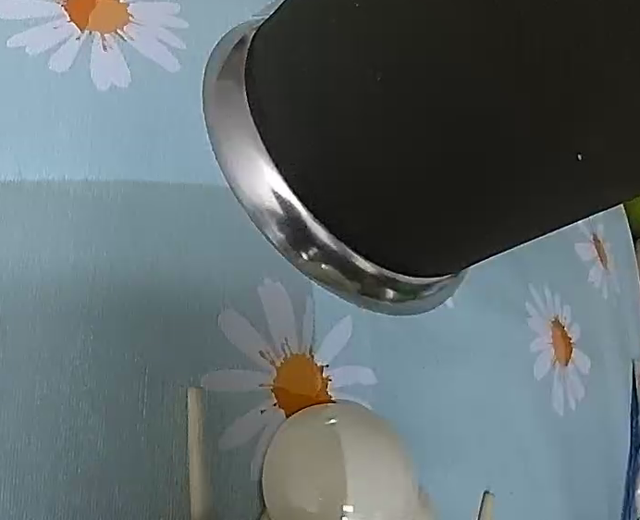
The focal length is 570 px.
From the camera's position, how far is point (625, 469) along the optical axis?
0.27m

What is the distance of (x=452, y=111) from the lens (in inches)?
4.98

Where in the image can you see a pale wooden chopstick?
(196, 449)

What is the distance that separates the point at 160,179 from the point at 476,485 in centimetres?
14.5

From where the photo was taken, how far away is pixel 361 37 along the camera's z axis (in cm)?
13.3

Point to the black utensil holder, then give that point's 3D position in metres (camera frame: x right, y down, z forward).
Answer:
(528, 40), at (0.044, -0.047, 0.107)

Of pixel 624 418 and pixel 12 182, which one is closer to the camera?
pixel 12 182

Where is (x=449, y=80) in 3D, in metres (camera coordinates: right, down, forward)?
(0.030, -0.041, 0.122)

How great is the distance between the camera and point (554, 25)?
0.10m

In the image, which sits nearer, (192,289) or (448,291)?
(192,289)

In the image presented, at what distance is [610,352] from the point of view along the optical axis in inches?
11.48

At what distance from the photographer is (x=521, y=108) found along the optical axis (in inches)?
4.63

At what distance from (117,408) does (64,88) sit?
90 mm

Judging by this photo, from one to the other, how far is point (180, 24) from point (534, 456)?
20.8 cm

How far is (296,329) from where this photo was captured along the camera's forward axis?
0.526ft

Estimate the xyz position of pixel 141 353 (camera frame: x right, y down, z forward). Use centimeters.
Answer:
(-4.2, 2.2, 13.0)

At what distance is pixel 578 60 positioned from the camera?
103 millimetres

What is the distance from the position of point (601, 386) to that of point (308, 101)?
22.0 cm

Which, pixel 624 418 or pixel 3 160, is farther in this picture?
pixel 624 418
